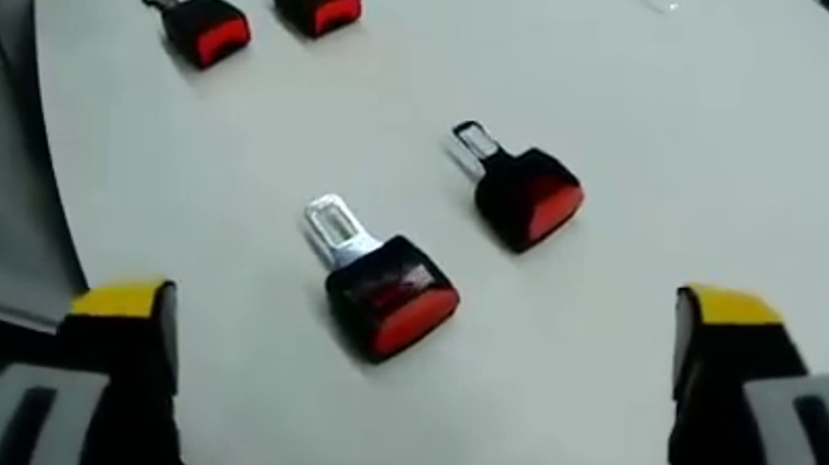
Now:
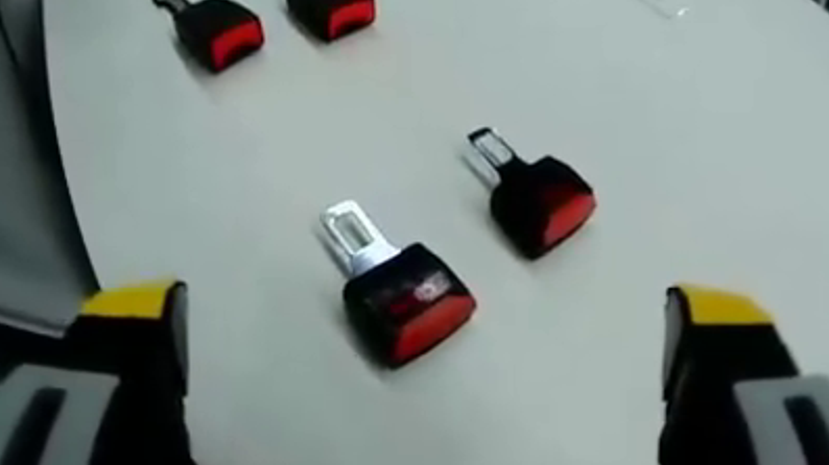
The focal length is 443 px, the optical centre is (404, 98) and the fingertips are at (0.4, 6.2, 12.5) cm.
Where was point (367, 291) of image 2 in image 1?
[348, 284]
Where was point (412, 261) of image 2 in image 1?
[394, 254]
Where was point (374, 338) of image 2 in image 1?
[356, 332]
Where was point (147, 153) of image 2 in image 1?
[135, 150]
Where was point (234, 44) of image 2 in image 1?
[221, 41]
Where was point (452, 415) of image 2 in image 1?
[440, 411]
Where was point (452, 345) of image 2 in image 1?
[436, 339]
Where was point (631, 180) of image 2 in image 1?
[620, 173]
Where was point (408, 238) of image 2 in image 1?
[390, 231]
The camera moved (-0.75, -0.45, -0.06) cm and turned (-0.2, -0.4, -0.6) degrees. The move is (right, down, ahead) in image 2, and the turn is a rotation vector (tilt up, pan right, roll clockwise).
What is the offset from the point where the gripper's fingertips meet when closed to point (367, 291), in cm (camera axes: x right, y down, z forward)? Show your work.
Same point in image 1: (348, 284)
Lens distortion: too large to triangulate
Depth by eye ≈ 18.0 cm
Right of the camera ≈ -1.6 cm
Down from the camera ≈ 8.5 cm
From the fingertips = (right, down, depth) − fingertips = (-1.6, 8.5, 18.0) − (0.4, 6.2, 12.5) = (-2.0, 2.3, 5.5) cm
Between the fingers? no
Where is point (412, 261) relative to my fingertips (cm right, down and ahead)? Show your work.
Same point in image 1: (394, 254)
Lens distortion: small
With the camera's turn undone = (394, 254) rotated by (0.2, 0.4, 0.6) degrees = (395, 252)
Parallax in x = 395 − 412 = -17 px
Pixels from centre = 395 − 404 = -9 px
Depth = (focal length × move right − pixels from centre × move ahead) ÷ parallax = (443 × (-0.75) − (-9) × (-0.06)) ÷ (-17) = (-332.25 − 0.54) ÷ (-17) = -332.79 ÷ (-17) = 19.6 cm
Right of the camera ≈ 0.4 cm
Down from the camera ≈ 7.6 cm
From the fingertips = (right, down, depth) − fingertips = (0.4, 7.6, 19.6) − (0.4, 6.2, 12.5) = (0.0, 1.4, 7.1) cm
Between the fingers? no
